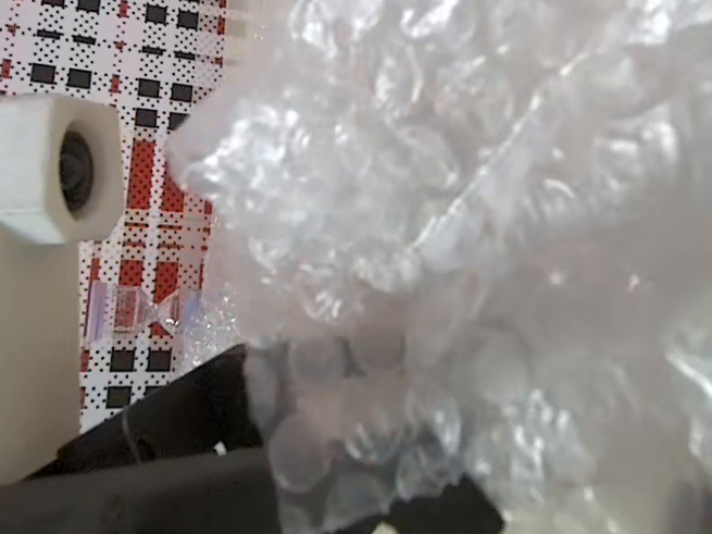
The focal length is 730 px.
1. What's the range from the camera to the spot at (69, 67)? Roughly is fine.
About 73 cm.
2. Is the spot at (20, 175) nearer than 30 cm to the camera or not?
yes
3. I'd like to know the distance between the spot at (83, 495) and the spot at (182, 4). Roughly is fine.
74 cm or so.
